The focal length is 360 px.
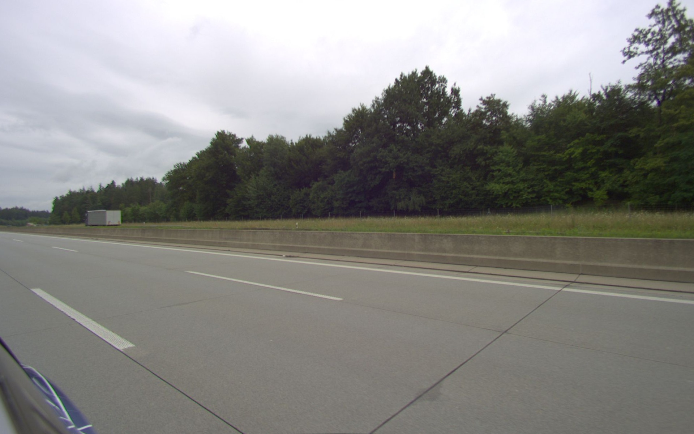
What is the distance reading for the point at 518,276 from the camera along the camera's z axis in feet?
30.3

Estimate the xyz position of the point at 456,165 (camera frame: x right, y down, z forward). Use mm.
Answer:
(15592, -6599, 48984)

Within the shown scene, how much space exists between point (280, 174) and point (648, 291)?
7180cm

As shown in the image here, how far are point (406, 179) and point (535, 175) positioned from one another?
16.1 m

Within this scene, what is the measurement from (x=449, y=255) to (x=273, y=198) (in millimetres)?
64106

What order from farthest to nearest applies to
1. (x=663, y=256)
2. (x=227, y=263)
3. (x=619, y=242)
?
(x=227, y=263), (x=619, y=242), (x=663, y=256)

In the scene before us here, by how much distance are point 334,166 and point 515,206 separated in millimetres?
32782

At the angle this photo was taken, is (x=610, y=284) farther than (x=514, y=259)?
No

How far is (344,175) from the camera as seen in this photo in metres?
56.9

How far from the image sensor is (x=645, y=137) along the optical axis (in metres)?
41.5

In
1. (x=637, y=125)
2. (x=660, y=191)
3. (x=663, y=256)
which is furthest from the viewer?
(x=637, y=125)

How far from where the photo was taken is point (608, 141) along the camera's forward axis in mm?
40140

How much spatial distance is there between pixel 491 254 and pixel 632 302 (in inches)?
177

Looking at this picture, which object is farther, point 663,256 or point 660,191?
point 660,191

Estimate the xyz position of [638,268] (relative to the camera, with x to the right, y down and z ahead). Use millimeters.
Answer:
(6792, 1170, 8253)

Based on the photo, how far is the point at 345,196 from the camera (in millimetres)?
59095

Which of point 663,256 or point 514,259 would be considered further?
point 514,259

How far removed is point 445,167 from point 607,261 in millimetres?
43361

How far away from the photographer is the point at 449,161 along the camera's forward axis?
164 ft

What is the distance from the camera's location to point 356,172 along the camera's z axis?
204ft

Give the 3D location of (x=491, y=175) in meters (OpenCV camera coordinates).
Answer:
(19.07, -4.98, 46.08)

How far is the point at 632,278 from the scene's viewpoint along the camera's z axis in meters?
8.20

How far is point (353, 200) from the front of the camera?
58.1m
